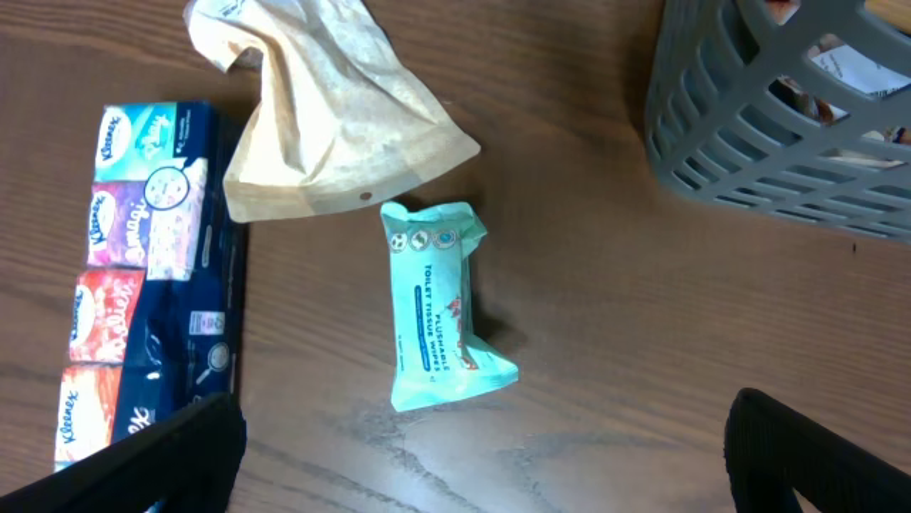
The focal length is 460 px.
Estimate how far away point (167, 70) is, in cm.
34.8
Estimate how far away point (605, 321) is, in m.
0.301
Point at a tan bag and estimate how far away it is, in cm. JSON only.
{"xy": [352, 136], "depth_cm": 29.5}
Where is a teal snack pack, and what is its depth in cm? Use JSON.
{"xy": [450, 369], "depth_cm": 25.9}
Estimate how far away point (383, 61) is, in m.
0.327
